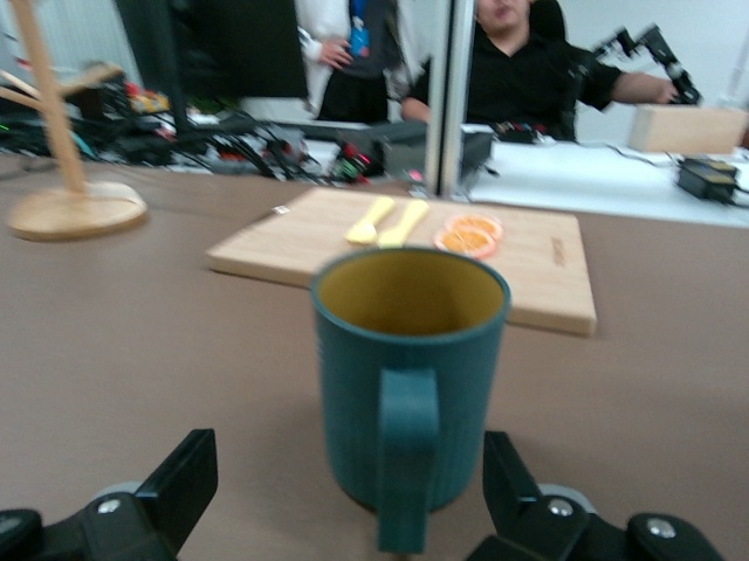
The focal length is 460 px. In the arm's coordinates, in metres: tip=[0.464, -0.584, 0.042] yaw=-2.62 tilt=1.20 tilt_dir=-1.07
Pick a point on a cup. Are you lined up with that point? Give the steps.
Cup: pixel (410, 318)
Where the gripper would land if lowered vertically: (351, 543)
Error right in the picture ≈ 0.027 m
Error up in the picture ≈ 0.081 m
Picture right, in the arm's axes = (cos(yaw), sin(yaw)) = (cos(-2.62), sin(-2.62)) = (-0.867, -0.498)
Picture up, in the arm's axes = (-sin(yaw), cos(yaw)) = (0.498, -0.867)
Move = error right × picture right + error up × picture up = 0.027 × (-0.867, -0.498) + 0.081 × (0.498, -0.867) = (0.017, -0.084) m
New position = tip + move = (0.464, -0.584) + (0.017, -0.084) = (0.481, -0.668) m
Distance to move = √(0.017² + (-0.084)²) = 0.086 m
Lined up (within 0.02 m)? 0.086 ≥ 0.02, so no
